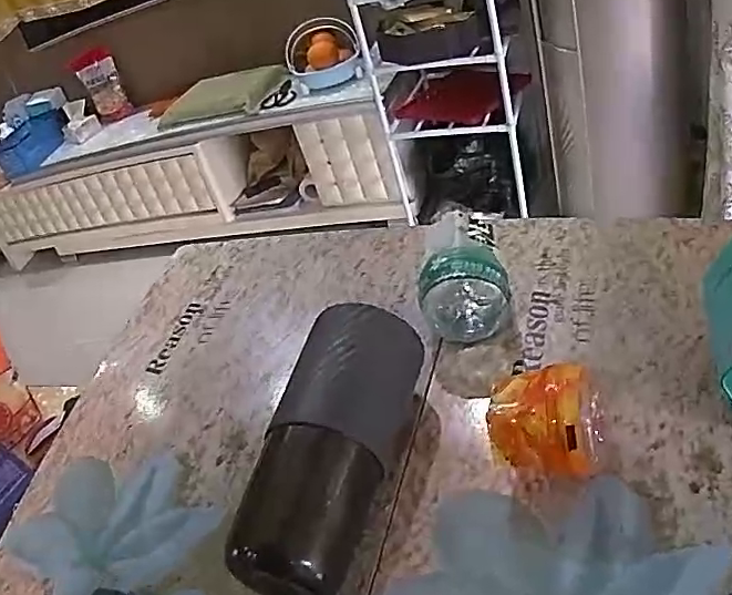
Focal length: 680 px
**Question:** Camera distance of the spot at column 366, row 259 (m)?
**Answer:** 0.61

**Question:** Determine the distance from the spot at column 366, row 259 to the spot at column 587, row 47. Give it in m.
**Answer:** 1.04

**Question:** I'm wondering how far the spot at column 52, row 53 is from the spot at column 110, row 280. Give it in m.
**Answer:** 0.89

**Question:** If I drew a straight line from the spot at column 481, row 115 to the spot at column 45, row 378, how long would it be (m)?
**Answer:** 1.52

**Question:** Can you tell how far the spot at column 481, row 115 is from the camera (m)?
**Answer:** 1.60

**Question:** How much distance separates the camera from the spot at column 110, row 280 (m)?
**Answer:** 2.30

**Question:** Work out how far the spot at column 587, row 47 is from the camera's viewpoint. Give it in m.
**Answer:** 1.37

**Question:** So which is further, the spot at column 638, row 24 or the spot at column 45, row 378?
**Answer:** spot at column 45, row 378

